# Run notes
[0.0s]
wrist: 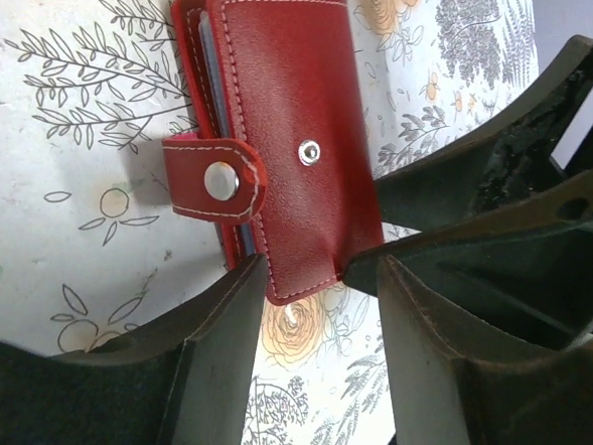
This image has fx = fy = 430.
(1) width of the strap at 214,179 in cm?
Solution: 2.2 centimetres
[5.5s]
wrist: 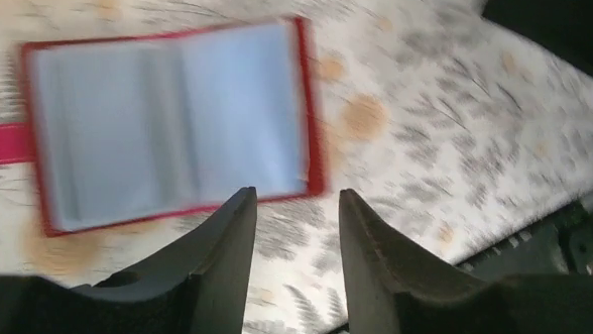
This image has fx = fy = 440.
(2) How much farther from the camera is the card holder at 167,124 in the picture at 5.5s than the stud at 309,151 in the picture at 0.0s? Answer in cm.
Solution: 8.7 centimetres
